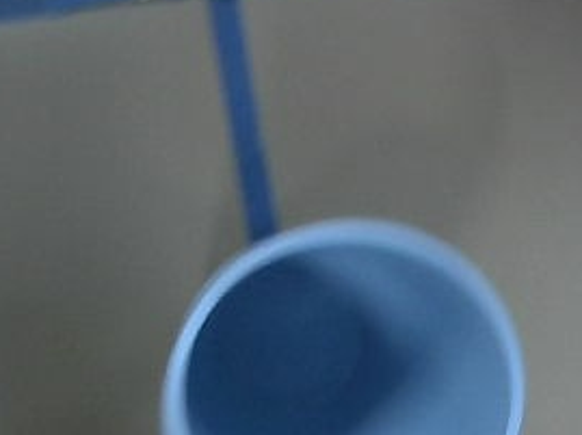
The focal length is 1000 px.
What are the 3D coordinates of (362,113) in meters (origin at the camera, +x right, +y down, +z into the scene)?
(0.021, -0.029, 0.291)

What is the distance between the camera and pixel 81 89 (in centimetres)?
28.1

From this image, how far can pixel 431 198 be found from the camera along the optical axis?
29.4 cm

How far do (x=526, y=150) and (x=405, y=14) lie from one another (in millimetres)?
53

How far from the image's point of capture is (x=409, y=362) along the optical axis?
286mm

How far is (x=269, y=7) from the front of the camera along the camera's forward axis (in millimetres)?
288

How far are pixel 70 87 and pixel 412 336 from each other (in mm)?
118

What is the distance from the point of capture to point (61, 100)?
280mm

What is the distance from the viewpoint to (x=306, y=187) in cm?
28.8

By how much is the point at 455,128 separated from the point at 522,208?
3.1 cm

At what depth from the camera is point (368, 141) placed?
0.291 m

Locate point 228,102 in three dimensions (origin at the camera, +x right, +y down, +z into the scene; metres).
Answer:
(-0.017, -0.032, 0.286)

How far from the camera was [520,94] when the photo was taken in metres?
0.297

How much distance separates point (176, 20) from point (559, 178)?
0.120 meters

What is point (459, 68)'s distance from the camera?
29.5cm

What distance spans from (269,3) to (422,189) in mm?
68

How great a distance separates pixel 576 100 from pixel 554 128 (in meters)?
0.011

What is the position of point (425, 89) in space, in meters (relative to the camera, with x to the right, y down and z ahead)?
(0.039, -0.037, 0.293)
